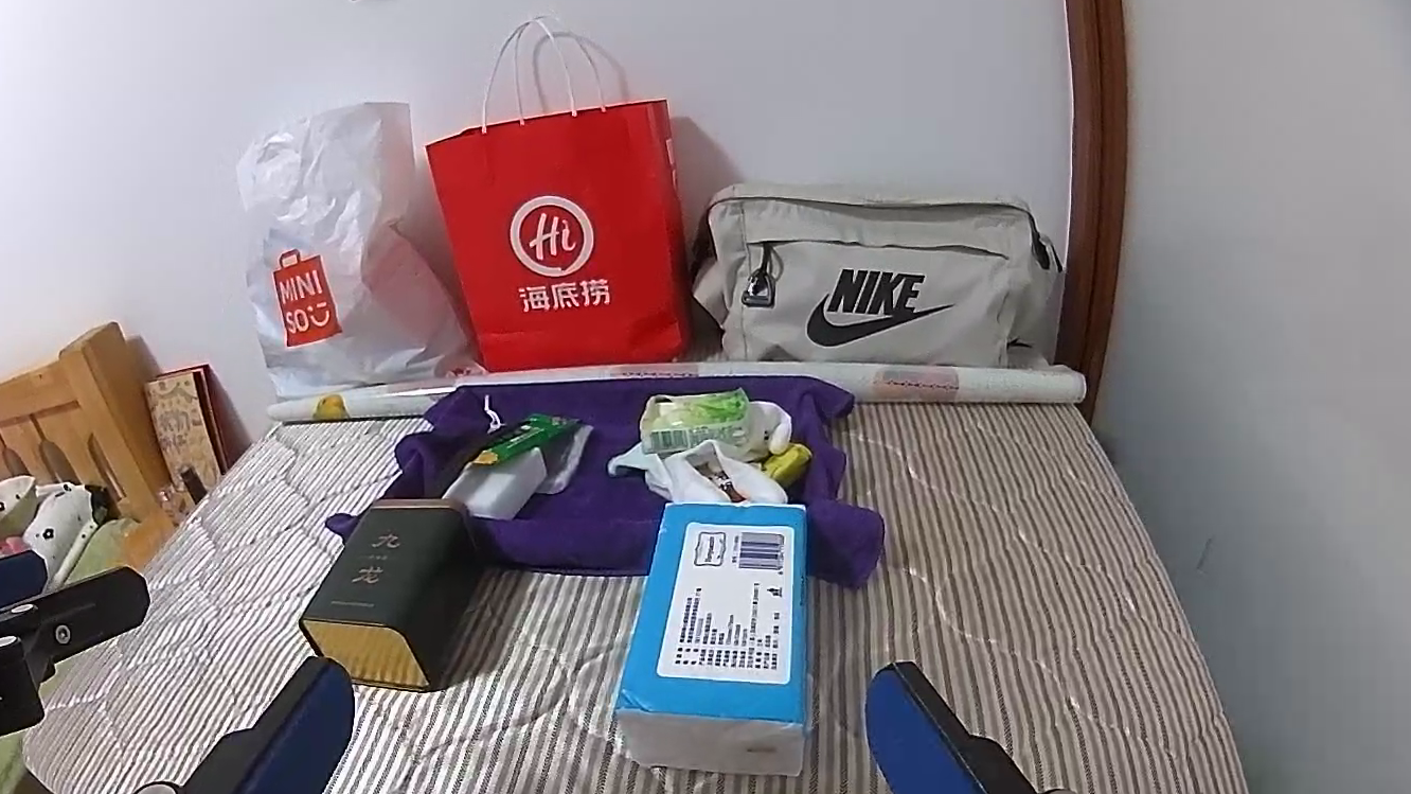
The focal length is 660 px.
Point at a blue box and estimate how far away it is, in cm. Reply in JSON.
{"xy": [712, 691], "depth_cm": 29.2}
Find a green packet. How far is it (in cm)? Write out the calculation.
Location: (677, 424)
Edge pixels: (639, 427), (747, 418)
Apparent size = √((747 - 639)² + (427 - 418)²) = 108 px
Physical size ≈ 7.5 cm
Distance from the camera = focal length × physical size / apparent size = 660 × 7.5 / 108 = 45.8 cm
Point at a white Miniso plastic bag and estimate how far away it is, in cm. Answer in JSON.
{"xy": [346, 299], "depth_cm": 62.1}
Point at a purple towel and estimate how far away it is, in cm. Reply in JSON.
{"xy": [600, 524], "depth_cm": 43.7}
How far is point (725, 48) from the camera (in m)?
0.58
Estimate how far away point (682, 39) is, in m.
0.58
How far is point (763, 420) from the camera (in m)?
0.47
